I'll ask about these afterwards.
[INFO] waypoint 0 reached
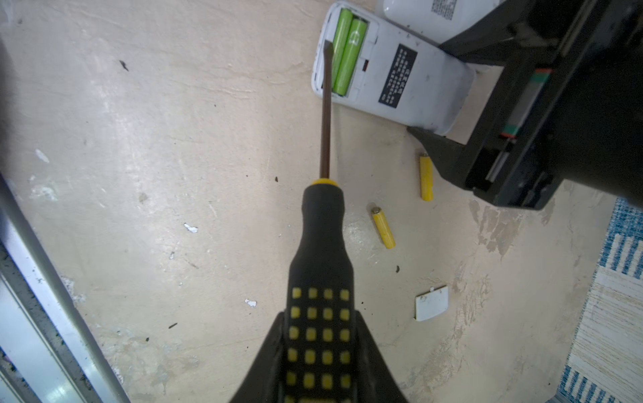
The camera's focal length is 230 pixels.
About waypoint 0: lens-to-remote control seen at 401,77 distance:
17 cm
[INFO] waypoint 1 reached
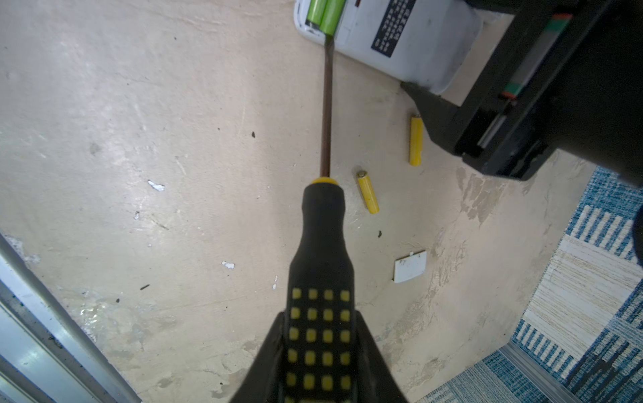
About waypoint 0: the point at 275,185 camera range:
18 cm
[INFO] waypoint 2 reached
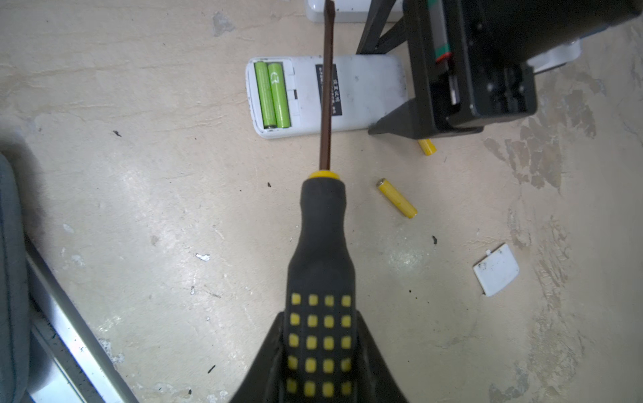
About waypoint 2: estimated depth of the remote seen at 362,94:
18 cm
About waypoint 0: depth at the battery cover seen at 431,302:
28 cm
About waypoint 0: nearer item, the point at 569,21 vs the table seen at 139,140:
The point at 569,21
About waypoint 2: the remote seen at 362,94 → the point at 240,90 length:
10 cm
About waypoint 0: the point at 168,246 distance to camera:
16 cm
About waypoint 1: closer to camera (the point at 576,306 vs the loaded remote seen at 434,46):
The loaded remote seen at 434,46
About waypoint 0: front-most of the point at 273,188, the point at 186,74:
The point at 186,74
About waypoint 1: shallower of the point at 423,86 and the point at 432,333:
The point at 423,86
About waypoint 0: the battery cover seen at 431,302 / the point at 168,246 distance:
29 cm
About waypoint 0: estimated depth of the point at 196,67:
14 cm
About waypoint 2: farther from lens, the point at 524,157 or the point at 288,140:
The point at 524,157
